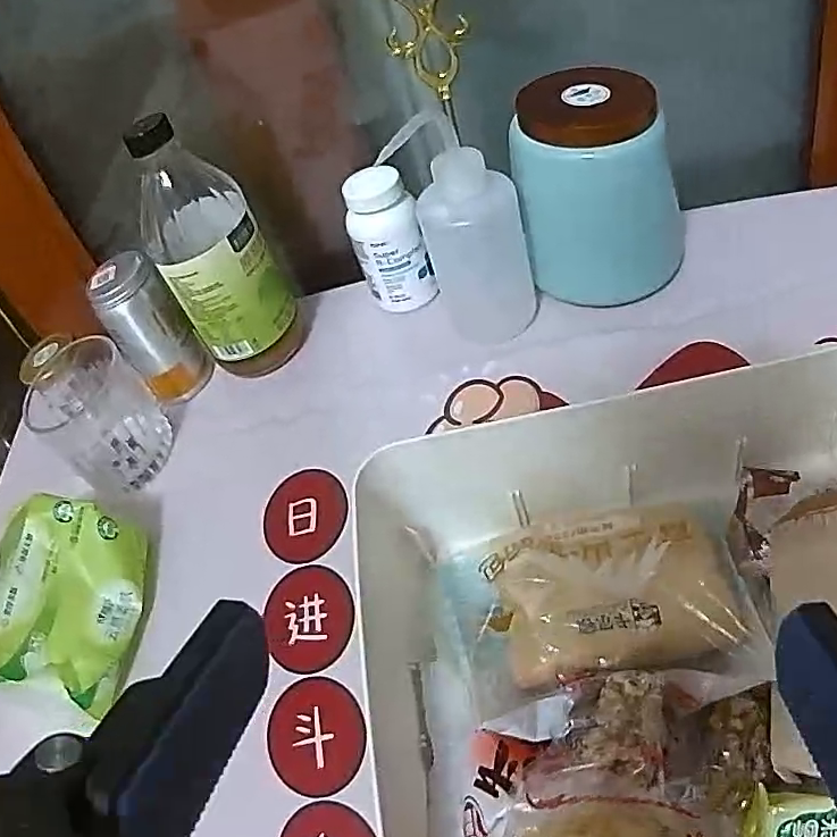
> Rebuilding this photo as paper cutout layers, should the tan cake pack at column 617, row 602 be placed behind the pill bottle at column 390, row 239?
No.
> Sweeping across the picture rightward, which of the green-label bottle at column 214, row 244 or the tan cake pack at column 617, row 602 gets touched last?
The tan cake pack.
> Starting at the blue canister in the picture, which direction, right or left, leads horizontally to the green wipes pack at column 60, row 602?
Left.
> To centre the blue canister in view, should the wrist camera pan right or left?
Right.
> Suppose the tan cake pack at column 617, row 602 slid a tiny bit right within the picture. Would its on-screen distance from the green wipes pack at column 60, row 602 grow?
Yes.
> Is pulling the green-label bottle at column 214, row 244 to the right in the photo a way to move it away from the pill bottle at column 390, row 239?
No.
